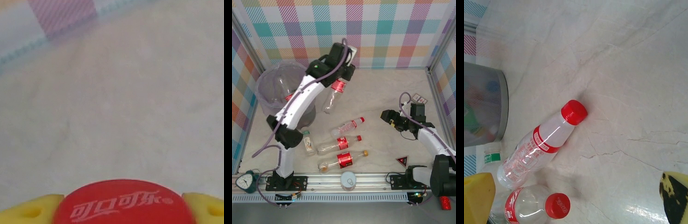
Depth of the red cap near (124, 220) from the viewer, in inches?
2.9 inches, roughly.

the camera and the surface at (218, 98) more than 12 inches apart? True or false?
true

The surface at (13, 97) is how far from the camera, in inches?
It's roughly 20.2 inches from the lens.

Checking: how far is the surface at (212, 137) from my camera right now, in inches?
It's 17.8 inches away.

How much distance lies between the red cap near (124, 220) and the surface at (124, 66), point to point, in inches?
Best guess: 17.4 inches.

